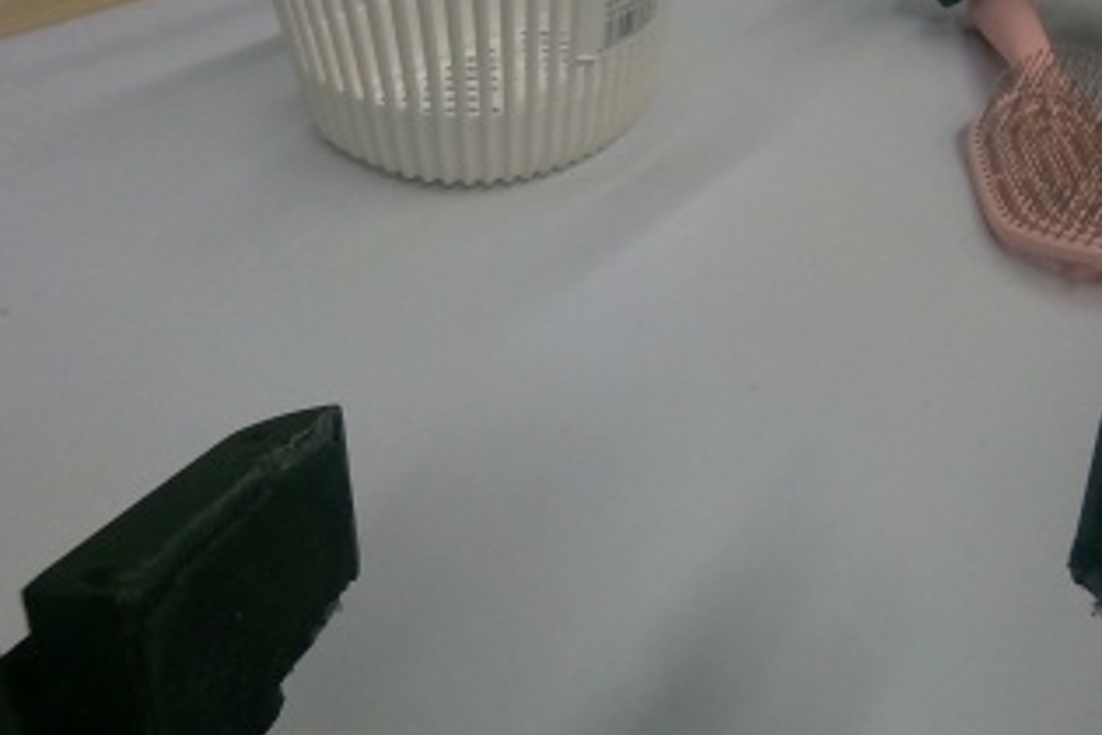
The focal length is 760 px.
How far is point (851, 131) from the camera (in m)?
0.33
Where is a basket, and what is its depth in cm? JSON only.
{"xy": [481, 64], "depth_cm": 24.0}
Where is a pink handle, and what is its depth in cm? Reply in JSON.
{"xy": [998, 8], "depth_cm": 37.9}
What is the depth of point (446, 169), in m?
0.27
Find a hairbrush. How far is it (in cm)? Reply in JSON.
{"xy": [1082, 194], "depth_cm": 30.3}
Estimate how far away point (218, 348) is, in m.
0.22
